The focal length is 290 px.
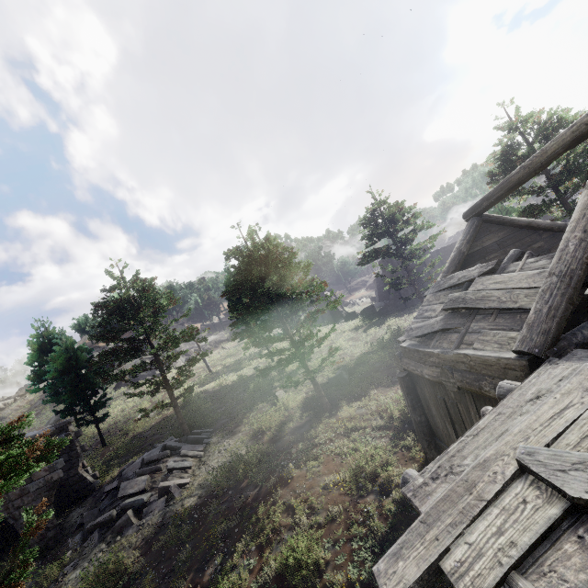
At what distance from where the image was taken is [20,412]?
59219 mm

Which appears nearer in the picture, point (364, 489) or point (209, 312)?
point (364, 489)

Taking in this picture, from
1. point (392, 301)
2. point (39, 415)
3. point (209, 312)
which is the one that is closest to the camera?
point (392, 301)

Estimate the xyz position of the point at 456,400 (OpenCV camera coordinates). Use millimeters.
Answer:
(3654, 2391, 6625)

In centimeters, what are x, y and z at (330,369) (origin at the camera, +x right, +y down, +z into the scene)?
(252, 526, 2041)

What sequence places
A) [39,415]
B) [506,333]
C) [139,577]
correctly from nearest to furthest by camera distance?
[506,333] < [139,577] < [39,415]

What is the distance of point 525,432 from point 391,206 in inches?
919

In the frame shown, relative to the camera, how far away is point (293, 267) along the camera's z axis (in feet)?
44.2

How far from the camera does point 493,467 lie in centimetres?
304

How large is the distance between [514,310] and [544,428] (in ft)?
9.51

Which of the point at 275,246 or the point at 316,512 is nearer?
the point at 316,512

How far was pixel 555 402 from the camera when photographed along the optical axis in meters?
3.26

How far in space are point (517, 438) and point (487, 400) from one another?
273 centimetres

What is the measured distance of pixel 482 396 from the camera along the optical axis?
18.5ft

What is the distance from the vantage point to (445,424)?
761 cm

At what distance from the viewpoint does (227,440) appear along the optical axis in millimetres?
15273

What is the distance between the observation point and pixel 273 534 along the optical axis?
8.34m

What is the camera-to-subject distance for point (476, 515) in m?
2.73

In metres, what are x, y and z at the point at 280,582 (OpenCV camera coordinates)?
(-0.32, 6.85, 6.97)

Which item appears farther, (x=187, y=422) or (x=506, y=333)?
(x=187, y=422)

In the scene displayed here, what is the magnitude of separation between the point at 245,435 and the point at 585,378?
14522 mm

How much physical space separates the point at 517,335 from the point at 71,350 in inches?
1044

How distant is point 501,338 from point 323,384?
13.6 m
